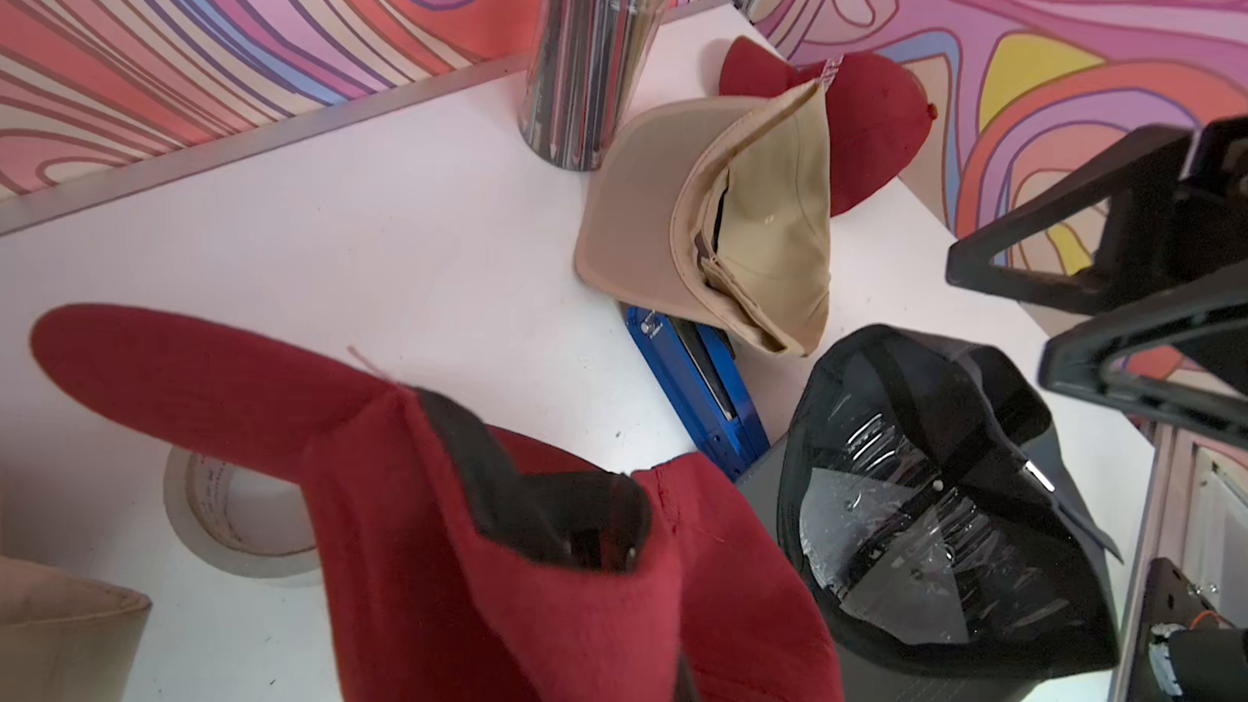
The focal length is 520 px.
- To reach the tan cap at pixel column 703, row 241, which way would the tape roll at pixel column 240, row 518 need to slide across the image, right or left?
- Right
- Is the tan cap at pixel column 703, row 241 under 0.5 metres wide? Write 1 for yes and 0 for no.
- 1
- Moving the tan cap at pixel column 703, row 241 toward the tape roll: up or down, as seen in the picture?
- Down
